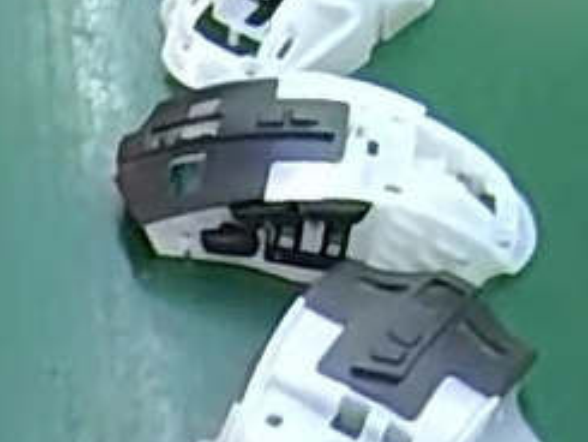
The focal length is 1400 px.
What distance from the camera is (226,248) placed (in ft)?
1.261

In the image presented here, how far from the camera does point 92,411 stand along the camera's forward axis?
35.1cm

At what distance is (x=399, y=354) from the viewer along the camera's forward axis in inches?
12.91

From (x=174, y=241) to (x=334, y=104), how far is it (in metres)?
0.059

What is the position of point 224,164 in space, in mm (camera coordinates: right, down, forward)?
(-19, -15, 382)

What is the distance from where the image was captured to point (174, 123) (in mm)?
398

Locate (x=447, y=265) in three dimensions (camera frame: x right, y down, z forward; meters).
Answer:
(0.041, 0.012, 0.377)

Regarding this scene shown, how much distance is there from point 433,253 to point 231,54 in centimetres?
9.9

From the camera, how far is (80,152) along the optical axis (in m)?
0.421

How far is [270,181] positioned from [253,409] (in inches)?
2.98

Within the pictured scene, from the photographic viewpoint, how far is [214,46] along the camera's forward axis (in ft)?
1.428

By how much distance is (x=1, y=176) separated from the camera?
41.3 cm

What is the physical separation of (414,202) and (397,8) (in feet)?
0.360

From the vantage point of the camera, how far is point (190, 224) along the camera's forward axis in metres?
0.379

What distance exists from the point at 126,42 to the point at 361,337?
0.534 feet

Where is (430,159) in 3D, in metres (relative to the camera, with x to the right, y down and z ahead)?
(0.038, -0.017, 0.395)

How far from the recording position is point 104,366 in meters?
0.360

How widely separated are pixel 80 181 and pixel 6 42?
66mm
